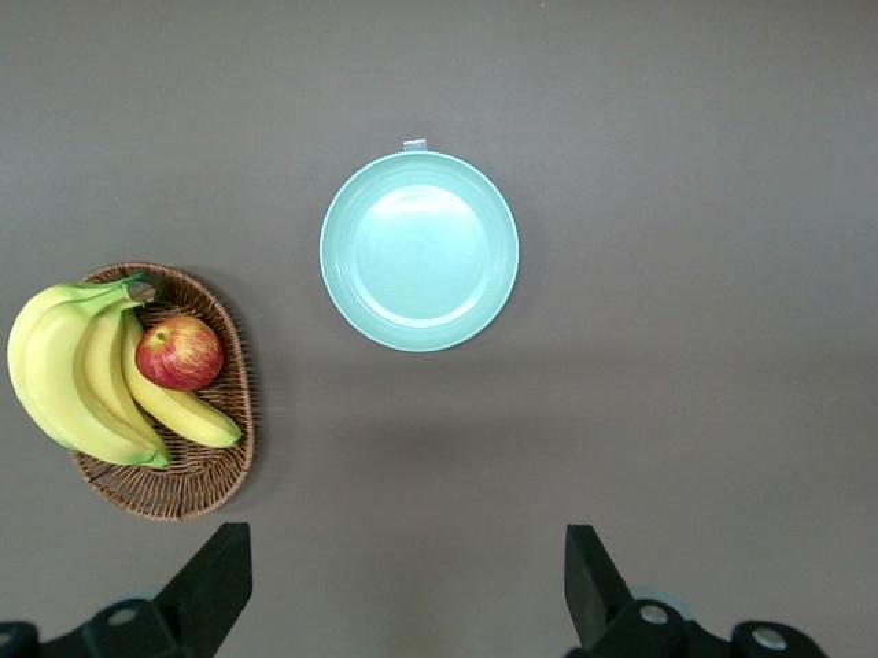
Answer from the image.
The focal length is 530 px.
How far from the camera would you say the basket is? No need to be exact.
~58 cm

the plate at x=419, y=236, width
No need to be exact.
~20 cm

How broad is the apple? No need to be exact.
~8 cm

